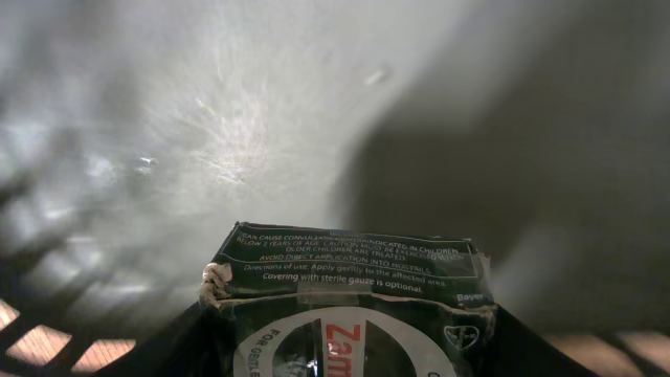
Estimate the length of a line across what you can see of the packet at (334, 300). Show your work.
Actual size ≈ 6.2 cm
Opposite edges: (200, 300), (492, 300)
Size in the image = 492 - 200 = 292 px
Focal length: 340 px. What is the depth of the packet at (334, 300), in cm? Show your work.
Distance = focal length × actual size / size in the image = 340 × 6.2 / 292 = 7.2 cm
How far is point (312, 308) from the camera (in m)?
0.069
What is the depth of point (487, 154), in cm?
13.5
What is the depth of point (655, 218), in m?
0.141
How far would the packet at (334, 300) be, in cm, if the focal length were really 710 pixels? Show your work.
Distance = focal length × actual size / size in the image = 710 × 6.2 / 292 = 15.1 cm
